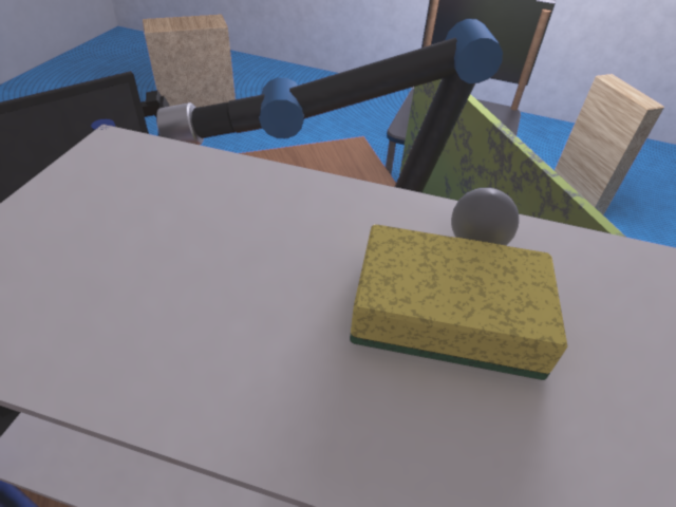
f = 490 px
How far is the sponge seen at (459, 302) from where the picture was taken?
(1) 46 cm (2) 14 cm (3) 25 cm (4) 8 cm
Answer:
(3)
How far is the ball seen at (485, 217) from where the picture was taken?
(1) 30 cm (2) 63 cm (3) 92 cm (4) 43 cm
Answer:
(1)
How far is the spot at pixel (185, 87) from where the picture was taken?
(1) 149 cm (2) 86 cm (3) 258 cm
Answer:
(3)
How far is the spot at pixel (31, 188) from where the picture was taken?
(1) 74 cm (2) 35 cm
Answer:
(2)
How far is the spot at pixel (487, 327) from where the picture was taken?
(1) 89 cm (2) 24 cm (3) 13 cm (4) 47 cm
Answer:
(2)
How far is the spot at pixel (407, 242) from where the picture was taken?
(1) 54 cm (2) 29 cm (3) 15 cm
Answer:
(2)
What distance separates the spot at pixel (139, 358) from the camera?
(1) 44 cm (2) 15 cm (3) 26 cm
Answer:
(3)
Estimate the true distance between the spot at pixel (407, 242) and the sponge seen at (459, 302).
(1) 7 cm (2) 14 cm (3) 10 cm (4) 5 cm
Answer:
(4)
